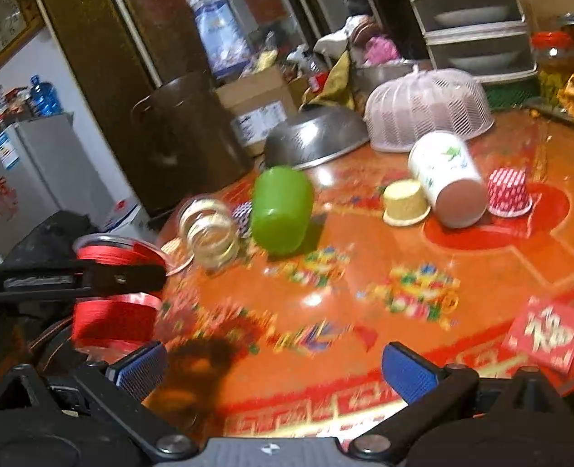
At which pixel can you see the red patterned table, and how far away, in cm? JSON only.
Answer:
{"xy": [371, 324], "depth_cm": 23.8}

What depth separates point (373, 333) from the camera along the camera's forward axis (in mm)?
230

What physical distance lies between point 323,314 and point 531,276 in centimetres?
17.1

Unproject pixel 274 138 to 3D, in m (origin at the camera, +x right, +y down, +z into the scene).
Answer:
(-0.025, -0.191, 0.664)

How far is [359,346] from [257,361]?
0.264 ft

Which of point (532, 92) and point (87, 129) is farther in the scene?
point (87, 129)

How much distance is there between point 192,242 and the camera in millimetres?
372

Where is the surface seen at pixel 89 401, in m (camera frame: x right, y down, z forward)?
(-0.050, 0.041, 0.067)

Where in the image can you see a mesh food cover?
[427,108]

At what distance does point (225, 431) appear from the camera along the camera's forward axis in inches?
7.84

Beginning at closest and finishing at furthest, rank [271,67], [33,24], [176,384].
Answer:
1. [176,384]
2. [271,67]
3. [33,24]

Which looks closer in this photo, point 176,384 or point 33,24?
point 176,384

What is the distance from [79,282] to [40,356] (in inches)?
43.48

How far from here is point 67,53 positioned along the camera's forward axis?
1.042m

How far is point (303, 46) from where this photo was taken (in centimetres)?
116.6

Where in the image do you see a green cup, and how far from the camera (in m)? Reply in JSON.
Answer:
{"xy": [282, 215], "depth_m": 0.335}

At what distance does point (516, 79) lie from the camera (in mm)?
487

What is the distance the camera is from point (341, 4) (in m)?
1.121

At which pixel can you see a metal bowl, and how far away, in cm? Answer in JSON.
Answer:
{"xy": [316, 136], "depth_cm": 61.1}

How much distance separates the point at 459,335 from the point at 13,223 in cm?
174.5

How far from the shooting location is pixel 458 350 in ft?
0.615
